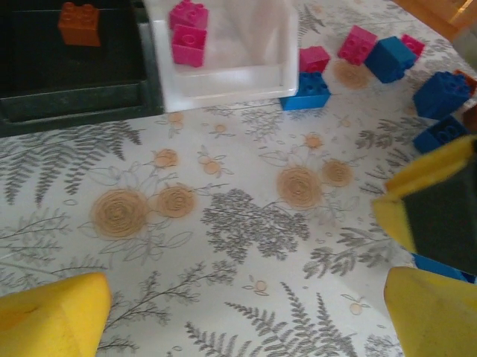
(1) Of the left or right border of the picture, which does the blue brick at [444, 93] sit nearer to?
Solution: Right
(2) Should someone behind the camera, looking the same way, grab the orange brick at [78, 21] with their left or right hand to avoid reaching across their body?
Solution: Left
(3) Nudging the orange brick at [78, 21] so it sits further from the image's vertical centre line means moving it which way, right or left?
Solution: Left
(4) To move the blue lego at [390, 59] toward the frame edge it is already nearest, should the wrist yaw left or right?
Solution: Left
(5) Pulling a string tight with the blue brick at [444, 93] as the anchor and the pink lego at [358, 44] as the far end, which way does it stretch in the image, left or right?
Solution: Left
